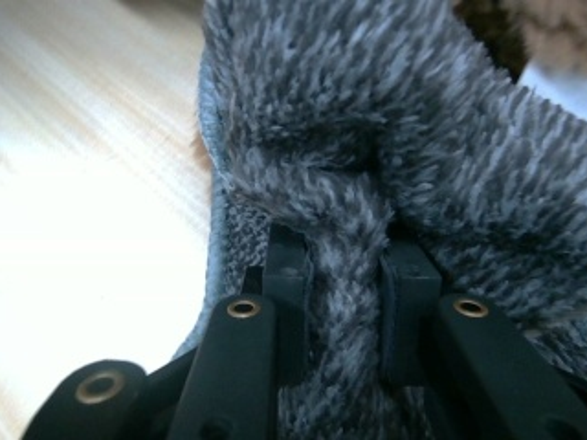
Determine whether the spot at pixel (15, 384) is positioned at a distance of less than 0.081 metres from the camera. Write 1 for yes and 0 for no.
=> 0
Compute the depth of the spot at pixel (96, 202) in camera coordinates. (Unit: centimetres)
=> about 13.5 centimetres
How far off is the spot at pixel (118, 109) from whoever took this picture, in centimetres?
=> about 14.4 centimetres
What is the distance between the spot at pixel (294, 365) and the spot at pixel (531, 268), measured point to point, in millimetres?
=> about 52 millimetres
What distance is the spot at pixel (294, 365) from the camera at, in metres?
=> about 0.079 metres
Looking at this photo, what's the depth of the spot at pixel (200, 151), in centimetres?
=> about 13.6 centimetres
